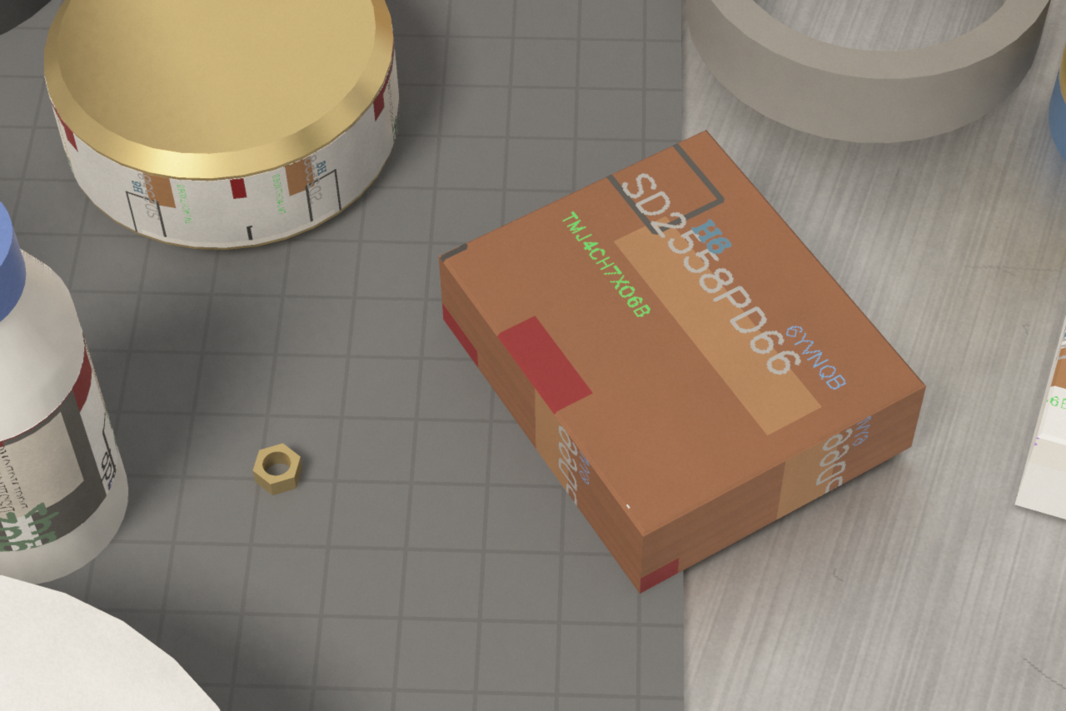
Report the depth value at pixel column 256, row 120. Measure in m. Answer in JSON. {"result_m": 0.509}
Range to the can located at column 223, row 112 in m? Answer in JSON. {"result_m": 0.510}
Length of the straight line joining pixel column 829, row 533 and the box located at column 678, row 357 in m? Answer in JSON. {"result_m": 0.053}
